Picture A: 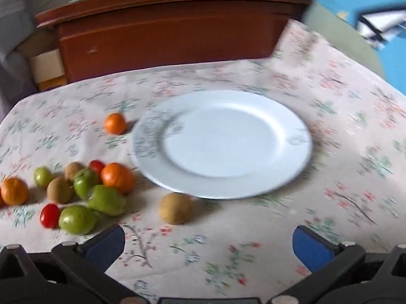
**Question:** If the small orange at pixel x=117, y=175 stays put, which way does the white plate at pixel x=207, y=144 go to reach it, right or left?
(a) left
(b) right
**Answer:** (a)

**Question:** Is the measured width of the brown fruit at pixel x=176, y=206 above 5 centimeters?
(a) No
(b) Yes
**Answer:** (a)

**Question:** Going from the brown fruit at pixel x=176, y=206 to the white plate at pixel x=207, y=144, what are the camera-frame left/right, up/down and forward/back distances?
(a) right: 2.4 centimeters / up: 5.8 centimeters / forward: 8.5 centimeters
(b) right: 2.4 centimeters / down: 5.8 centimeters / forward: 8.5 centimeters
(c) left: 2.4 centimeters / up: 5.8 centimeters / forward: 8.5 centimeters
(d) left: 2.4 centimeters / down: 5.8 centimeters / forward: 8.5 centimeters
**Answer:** (a)

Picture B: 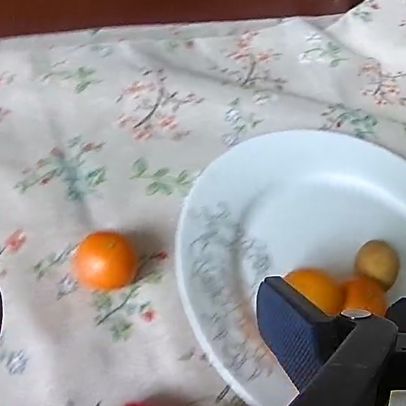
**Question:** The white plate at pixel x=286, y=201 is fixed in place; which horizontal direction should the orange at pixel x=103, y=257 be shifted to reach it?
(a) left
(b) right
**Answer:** (b)

